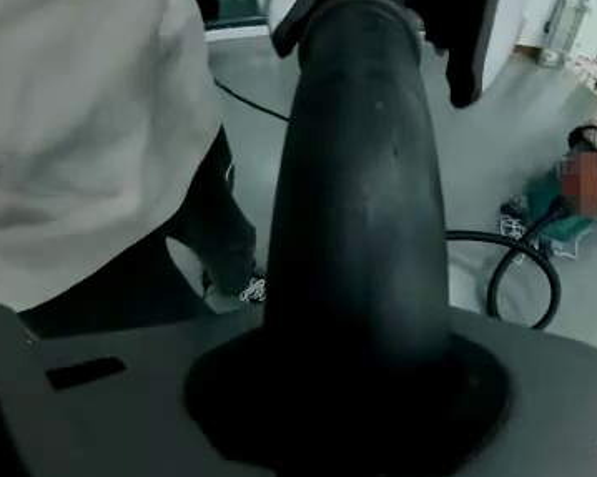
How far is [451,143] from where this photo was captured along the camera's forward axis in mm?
1188

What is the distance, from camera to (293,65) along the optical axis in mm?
1561

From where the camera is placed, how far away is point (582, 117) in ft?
4.109

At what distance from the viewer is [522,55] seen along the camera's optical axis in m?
1.725

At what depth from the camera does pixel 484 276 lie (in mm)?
888

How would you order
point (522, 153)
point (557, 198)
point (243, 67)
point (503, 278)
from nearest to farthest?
point (557, 198), point (503, 278), point (522, 153), point (243, 67)

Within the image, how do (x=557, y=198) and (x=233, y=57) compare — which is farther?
(x=233, y=57)

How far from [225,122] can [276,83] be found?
1.516 feet

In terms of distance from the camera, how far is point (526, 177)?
3.459ft

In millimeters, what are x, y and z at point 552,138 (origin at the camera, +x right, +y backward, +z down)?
(1851, -1162, -628)

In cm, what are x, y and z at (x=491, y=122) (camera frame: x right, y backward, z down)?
(129.2, -125.2, -73.6)

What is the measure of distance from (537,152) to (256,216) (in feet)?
5.851

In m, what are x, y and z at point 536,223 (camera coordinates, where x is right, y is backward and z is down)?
(0.880, -0.701, -0.002)

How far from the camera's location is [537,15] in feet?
4.083

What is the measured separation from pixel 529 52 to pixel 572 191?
2930mm

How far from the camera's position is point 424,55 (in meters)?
1.631

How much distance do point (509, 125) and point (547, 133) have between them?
0.382 m

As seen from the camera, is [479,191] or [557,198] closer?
[557,198]

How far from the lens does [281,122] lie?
131.4 cm

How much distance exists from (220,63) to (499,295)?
88.82 inches

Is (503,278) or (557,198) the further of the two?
(503,278)

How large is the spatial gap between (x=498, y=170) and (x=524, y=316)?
2.632ft

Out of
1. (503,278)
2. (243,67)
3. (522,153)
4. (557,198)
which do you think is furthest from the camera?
(243,67)
